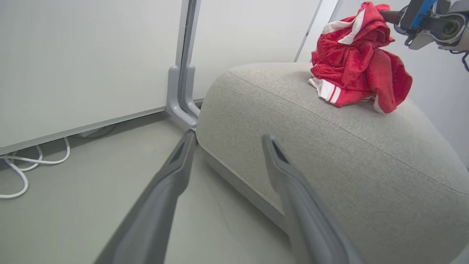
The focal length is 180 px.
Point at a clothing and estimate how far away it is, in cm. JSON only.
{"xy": [351, 62], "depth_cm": 33.2}
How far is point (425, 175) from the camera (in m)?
0.250
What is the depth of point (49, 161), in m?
0.467
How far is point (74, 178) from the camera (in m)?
0.451
